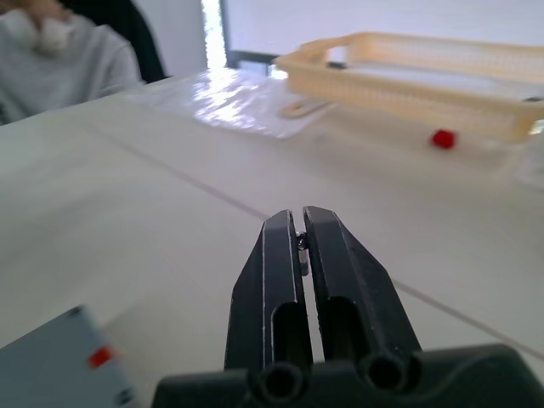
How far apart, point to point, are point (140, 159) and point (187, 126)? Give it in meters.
My estimate is 0.107 m.
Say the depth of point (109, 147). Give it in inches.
I'd say 17.1 in.
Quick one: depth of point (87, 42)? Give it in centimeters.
Estimated at 88.8 cm.
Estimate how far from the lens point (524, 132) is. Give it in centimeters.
That's 34.1 cm.
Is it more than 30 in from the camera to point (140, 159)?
No.
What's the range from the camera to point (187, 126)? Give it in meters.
Roughly 0.492 m.
